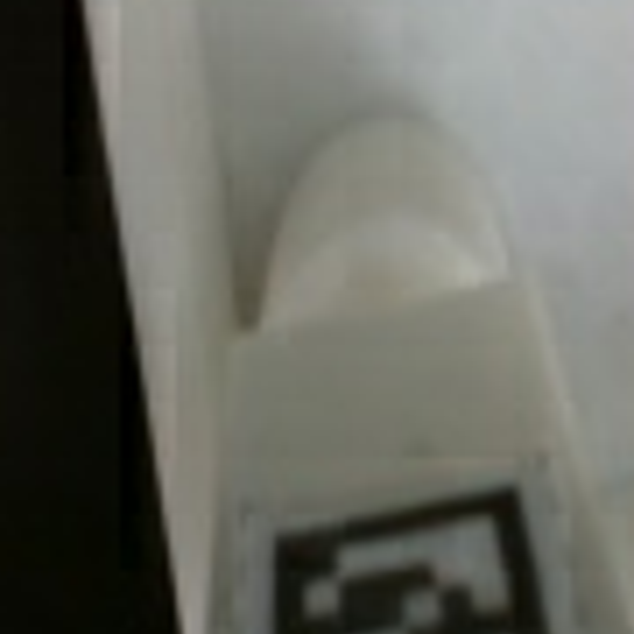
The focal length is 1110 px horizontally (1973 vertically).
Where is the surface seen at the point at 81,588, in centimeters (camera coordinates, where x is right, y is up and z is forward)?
(-3.3, -2.2, 16.1)

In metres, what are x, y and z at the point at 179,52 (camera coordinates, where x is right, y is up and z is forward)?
(-0.016, 0.017, 0.132)

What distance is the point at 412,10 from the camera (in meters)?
0.141

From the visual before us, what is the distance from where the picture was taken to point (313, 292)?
4.92 inches

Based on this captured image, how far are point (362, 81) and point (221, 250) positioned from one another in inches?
0.86

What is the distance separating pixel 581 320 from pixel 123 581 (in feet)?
0.222

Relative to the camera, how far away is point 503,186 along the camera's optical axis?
14.5 cm

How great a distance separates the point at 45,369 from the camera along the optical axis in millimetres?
155

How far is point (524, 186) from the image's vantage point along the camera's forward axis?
0.475ft

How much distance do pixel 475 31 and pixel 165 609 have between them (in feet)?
0.210

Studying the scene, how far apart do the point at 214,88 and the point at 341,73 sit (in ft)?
0.053

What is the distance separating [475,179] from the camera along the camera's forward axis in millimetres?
143

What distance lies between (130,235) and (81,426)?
39 millimetres

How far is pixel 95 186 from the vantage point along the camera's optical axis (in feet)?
0.489

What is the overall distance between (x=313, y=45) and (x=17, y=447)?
0.171ft

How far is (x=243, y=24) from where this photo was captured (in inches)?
5.60

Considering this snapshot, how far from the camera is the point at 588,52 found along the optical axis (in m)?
0.141

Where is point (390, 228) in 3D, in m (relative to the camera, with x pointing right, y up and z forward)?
(0.008, 0.006, 0.125)
